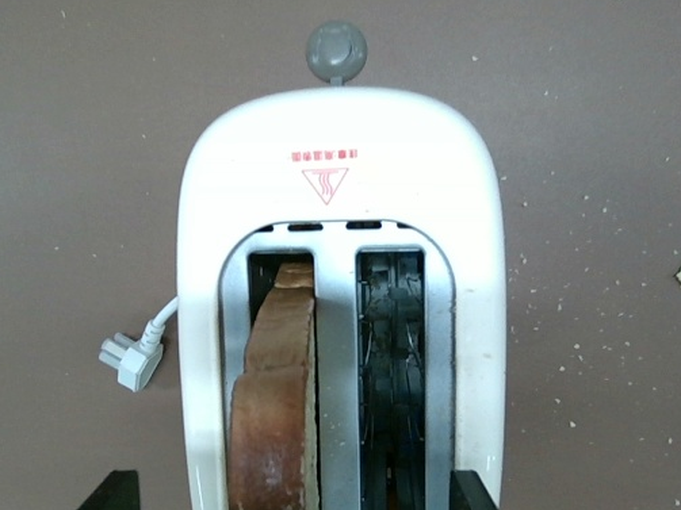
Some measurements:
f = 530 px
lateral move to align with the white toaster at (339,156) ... right by 0.5 inches
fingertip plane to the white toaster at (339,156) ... 1.4 inches
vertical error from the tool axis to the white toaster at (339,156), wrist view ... up by 4.2 inches
